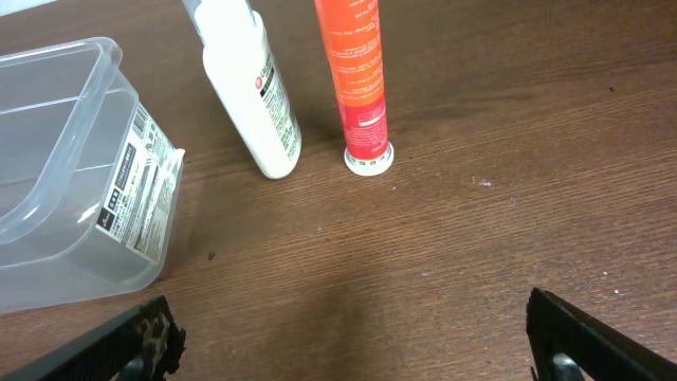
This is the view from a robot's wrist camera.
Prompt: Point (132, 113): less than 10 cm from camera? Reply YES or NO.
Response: NO

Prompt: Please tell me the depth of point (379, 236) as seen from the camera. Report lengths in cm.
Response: Around 21.1 cm

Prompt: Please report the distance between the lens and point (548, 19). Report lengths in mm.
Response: Around 295 mm

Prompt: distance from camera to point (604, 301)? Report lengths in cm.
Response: Around 17.2 cm

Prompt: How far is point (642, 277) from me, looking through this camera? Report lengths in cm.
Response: Around 17.5 cm

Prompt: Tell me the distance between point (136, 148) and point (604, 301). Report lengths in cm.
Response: Around 27.4 cm

